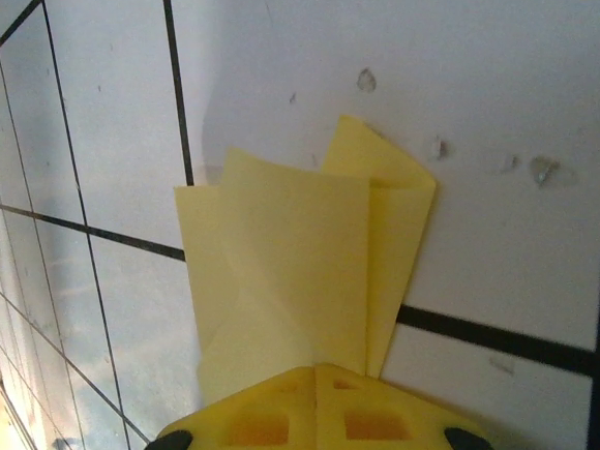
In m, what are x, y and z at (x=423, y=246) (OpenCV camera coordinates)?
(0.021, 0.004, 0.069)

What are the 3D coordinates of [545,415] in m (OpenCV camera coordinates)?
(0.037, 0.028, 0.059)

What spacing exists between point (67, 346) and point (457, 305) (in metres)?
0.279

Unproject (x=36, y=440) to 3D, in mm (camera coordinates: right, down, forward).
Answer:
(-309, 253, 473)

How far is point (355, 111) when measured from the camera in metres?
0.073

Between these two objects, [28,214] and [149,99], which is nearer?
[149,99]

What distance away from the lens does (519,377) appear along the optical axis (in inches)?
2.40

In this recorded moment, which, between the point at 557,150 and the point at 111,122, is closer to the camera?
the point at 557,150

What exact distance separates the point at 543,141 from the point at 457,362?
0.038 metres

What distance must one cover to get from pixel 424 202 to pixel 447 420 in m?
0.035

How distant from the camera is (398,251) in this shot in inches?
2.90

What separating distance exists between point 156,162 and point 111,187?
42 mm

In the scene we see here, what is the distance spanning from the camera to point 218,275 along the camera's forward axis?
0.116 m

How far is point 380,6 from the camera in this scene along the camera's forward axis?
6.6 cm

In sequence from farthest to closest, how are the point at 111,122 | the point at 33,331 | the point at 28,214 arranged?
the point at 33,331 > the point at 28,214 > the point at 111,122

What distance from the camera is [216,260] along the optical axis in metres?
0.116

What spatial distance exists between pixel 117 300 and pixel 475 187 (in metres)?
0.166

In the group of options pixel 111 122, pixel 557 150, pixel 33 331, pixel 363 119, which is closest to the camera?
pixel 557 150

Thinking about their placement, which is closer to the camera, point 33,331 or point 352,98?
point 352,98

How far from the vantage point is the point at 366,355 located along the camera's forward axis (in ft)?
0.273

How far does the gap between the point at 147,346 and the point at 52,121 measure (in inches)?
4.61

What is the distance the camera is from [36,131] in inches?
8.58

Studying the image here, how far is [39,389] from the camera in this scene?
387mm
